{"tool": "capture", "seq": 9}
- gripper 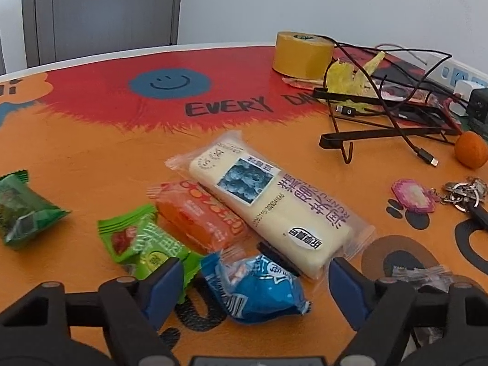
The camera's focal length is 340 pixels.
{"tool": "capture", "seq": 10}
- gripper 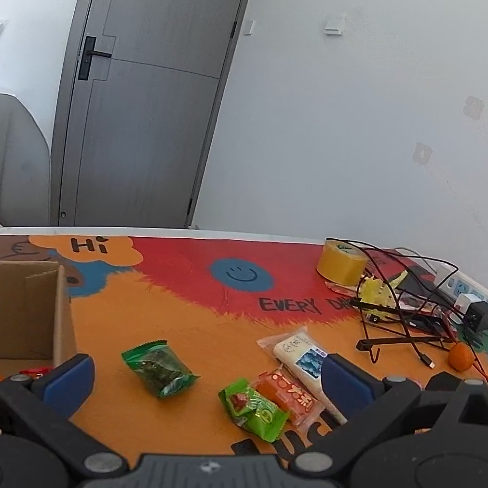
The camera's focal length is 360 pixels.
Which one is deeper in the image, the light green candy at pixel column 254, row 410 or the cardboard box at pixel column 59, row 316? light green candy
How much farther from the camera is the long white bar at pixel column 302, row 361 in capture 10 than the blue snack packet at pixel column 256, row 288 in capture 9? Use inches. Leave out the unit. 7
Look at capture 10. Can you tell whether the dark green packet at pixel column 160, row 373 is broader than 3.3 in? nope
